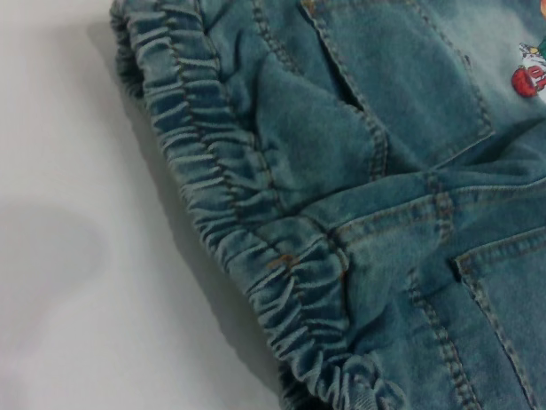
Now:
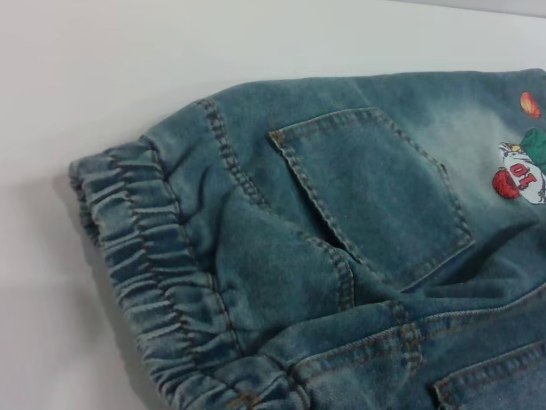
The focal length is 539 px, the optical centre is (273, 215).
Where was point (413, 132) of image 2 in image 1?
[439, 21]
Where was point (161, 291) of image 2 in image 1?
[204, 145]
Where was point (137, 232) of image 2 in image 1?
[181, 82]
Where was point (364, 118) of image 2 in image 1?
[393, 1]
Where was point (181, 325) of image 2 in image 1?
[224, 179]
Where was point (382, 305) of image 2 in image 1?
[417, 175]
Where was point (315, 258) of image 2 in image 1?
[353, 124]
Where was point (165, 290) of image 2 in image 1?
[208, 144]
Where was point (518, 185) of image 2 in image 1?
[535, 86]
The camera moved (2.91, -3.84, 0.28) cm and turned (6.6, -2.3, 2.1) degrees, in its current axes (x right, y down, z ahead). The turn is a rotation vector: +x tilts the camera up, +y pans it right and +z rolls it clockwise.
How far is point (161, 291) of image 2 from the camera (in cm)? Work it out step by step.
In image 1: (204, 145)
Lens distortion: small
Without the rotation = (204, 145) rotated by (-6.6, 2.3, -2.1) degrees = (225, 210)
Parallax in y = 210 − 291 = -81 px
Pixels from centre = 210 − 215 = -5 px
Depth = (focal length × move down − pixels from centre × move ahead) / parallax = (539 × (-3.84) − (-5) × 0.28) / (-81) = (-2069.76 − (-1.4)) / (-81) = -2068.36 / (-81) = 25.5 cm
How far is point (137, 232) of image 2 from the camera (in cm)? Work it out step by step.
In image 1: (181, 82)
Lens distortion: small
Without the rotation = (181, 82) rotated by (-6.6, 2.3, -2.1) degrees = (201, 150)
Parallax in y = 150 − 232 = -82 px
Pixels from centre = 150 − 215 = -65 px
Depth = (focal length × move down − pixels from centre × move ahead) / parallax = (539 × (-3.84) − (-65) × 0.28) / (-82) = (-2069.76 − (-18.2)) / (-82) = -2051.56 / (-82) = 25.0 cm
